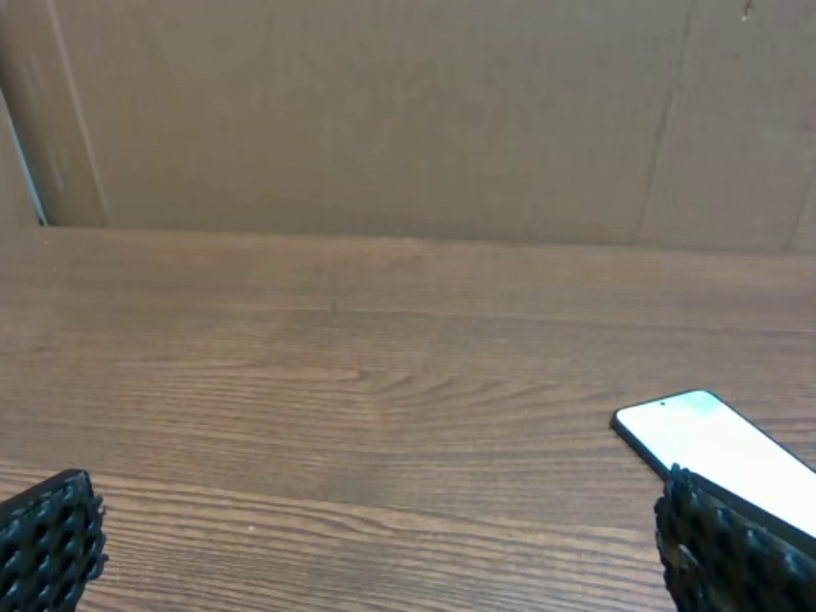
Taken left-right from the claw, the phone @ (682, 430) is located 18.9 cm right.
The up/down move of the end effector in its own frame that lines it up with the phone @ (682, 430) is 13.7 cm down.
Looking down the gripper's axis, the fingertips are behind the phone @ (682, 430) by 19.0 cm.
